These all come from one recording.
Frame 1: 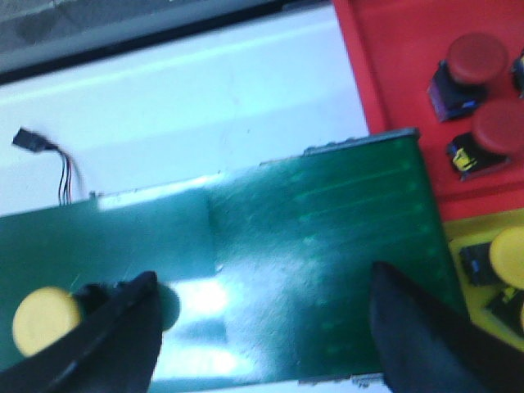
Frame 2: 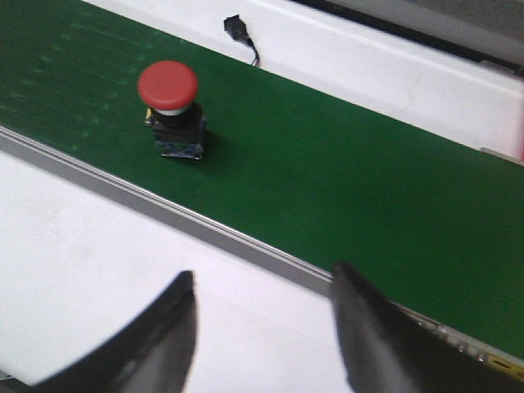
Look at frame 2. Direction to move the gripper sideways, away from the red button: right.
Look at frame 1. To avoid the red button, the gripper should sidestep left.
